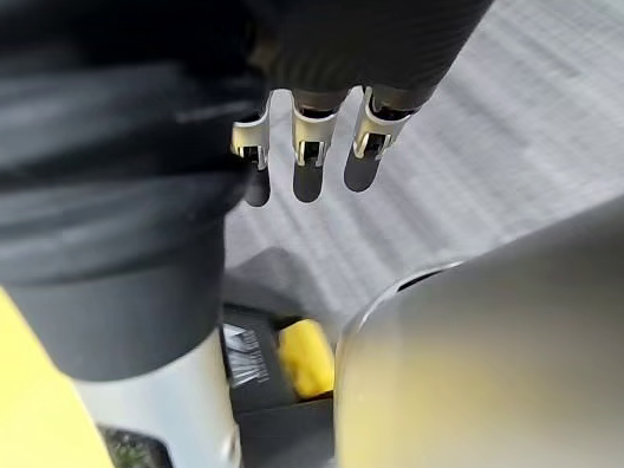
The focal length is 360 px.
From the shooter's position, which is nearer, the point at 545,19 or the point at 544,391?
the point at 544,391

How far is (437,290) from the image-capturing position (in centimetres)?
9.8

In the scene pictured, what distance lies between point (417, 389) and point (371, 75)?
70 mm

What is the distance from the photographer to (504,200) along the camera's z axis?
1.921ft

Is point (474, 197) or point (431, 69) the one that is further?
point (474, 197)

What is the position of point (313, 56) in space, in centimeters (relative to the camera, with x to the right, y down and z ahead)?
(0.0, -3.2, 6.4)

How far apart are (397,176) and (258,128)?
58.0 cm

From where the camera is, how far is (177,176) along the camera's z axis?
0.162ft

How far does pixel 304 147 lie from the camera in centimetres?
13.8

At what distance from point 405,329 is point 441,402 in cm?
2.1

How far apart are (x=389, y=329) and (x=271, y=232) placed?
2.062 ft

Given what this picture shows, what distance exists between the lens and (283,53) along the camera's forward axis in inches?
2.40

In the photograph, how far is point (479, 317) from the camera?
0.280ft

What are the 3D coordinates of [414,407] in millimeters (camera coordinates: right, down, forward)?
(22, 39, 82)

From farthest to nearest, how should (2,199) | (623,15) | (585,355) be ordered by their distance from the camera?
(623,15)
(585,355)
(2,199)

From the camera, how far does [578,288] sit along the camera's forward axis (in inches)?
3.07

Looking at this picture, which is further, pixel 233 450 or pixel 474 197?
pixel 474 197

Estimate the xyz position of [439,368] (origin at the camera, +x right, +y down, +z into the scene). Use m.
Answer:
(0.029, 0.031, 0.084)

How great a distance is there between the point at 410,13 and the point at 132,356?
69mm

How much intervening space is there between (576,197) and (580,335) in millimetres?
590

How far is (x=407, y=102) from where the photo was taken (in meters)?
0.100

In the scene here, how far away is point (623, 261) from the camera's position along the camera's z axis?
79 millimetres

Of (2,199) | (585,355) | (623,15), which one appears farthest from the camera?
(623,15)
